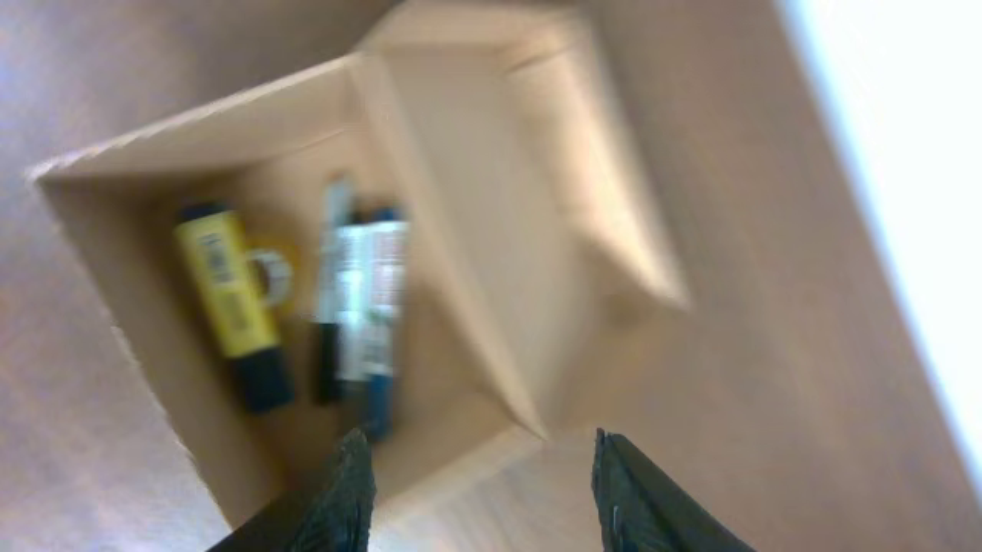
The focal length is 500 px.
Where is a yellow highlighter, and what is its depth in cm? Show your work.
Pixel: (209, 229)
Opposite edges: (198, 205), (274, 407)
Apparent size = sqrt((274 - 198)^2 + (407 - 205)^2) = 216 px
Real size: about 11.6 cm
Depth = focal length * real size / apparent size = 500 * 11.6 / 216 = 26.9 cm
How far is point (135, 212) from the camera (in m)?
0.265
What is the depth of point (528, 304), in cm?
26.2
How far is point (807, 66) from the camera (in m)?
0.401
